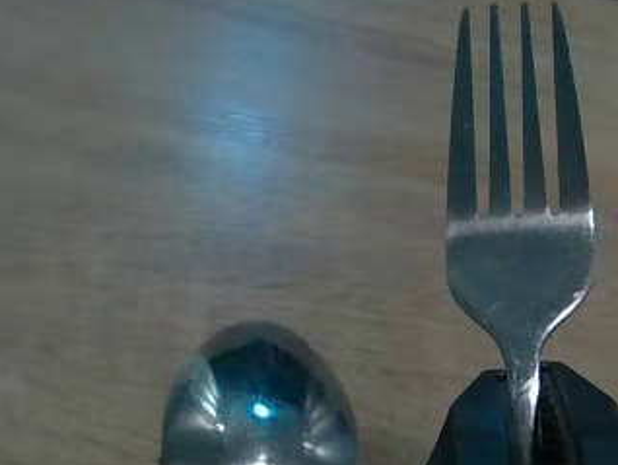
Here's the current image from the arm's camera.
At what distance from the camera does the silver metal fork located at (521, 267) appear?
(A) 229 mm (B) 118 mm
B
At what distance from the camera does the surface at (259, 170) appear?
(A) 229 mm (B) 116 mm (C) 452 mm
A
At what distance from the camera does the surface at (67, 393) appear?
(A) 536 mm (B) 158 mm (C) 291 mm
B
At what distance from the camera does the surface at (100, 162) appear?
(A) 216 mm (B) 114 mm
A
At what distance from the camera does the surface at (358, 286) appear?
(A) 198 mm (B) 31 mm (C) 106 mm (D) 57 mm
A
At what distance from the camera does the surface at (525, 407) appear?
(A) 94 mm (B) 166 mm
A
